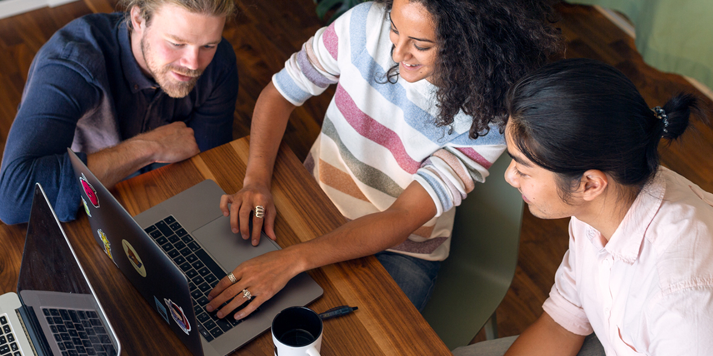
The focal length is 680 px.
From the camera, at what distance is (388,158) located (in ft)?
5.26

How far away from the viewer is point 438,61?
138cm

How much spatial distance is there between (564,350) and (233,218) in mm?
709

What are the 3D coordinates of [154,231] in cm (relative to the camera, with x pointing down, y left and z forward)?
(10, 38, 132)

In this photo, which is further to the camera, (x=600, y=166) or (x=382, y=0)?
(x=382, y=0)

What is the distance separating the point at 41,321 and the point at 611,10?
9.87 feet

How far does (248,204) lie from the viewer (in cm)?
134

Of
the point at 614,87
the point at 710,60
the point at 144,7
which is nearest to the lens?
the point at 614,87

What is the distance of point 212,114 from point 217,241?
65 centimetres

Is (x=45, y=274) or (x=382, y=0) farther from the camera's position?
(x=382, y=0)

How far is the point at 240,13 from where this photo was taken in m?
3.29

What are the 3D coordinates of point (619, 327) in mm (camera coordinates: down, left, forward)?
(260, -454, 1164)

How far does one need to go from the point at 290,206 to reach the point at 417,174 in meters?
0.27

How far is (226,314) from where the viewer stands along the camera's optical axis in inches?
46.4

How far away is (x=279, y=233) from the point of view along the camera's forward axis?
1349 millimetres

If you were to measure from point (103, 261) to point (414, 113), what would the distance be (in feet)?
2.27

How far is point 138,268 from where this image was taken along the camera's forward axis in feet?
3.67

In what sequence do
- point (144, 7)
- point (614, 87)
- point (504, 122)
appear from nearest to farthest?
point (614, 87) → point (504, 122) → point (144, 7)

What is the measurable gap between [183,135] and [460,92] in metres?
0.61

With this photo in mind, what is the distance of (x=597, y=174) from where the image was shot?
106 cm

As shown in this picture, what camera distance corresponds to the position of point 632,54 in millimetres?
3120

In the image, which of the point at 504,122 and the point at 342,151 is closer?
the point at 504,122

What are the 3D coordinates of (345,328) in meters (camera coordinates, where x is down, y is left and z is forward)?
(0.25, 0.02, 1.17)
